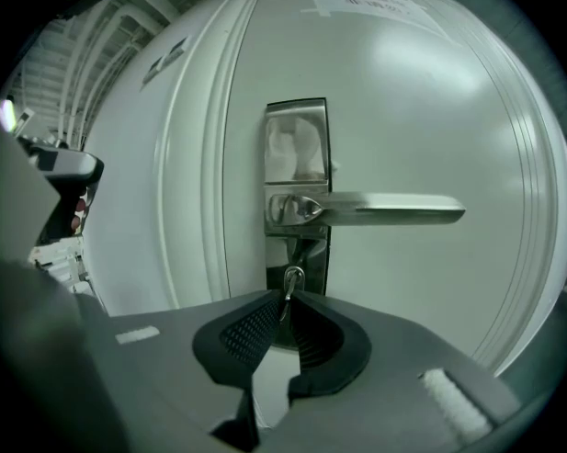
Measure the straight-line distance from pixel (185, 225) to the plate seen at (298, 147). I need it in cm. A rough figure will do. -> In the real scene, pixel (185, 225) and the plate seen at (298, 147) are separated by 17 centimetres, point to point.
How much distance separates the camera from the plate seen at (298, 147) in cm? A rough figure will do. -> The depth of the plate seen at (298, 147) is 12 centimetres.
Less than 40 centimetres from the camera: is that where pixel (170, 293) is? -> yes
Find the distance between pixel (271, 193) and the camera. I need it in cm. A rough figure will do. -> Relative to the camera, pixel (271, 193) sits at a depth of 13 centimetres.
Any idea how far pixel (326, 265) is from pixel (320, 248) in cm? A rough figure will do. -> The straight-line distance between pixel (326, 265) and pixel (320, 248) is 2 centimetres.
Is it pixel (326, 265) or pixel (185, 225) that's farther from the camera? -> Of pixel (326, 265) and pixel (185, 225), the more remote from the camera is pixel (185, 225).
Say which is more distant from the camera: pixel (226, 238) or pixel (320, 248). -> Of the pair pixel (226, 238) and pixel (320, 248), the one farther out is pixel (226, 238).
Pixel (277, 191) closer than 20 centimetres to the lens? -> yes
